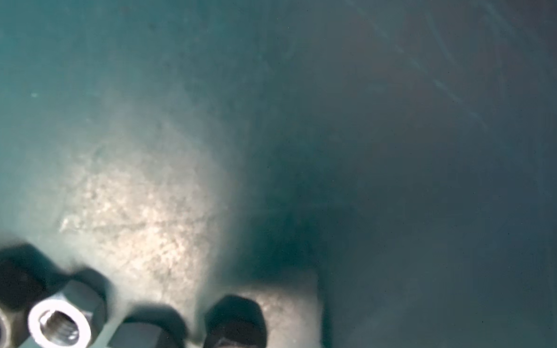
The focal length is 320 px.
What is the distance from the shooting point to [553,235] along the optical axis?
9.1 cm

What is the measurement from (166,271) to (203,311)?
1.7cm

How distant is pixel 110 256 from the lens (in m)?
0.088

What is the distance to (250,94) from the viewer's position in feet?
0.264

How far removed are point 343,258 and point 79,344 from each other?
0.267ft

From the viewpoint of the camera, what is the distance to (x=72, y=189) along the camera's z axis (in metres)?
0.084

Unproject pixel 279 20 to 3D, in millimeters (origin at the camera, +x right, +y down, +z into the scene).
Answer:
(0, -33, 78)

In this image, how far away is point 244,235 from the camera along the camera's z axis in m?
0.088

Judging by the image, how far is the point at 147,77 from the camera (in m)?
0.079

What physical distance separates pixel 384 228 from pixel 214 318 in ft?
0.184

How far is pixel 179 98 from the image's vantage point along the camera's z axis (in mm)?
80

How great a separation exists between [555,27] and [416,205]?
0.046m

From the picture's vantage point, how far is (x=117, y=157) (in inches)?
3.24

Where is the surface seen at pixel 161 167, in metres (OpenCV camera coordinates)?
(-0.032, -0.002, 0.083)

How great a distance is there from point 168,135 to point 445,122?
0.229 ft

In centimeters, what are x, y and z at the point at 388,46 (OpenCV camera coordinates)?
(2.5, -2.7, 8.0)

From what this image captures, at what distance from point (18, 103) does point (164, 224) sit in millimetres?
48

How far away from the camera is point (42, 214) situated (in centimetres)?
8.5
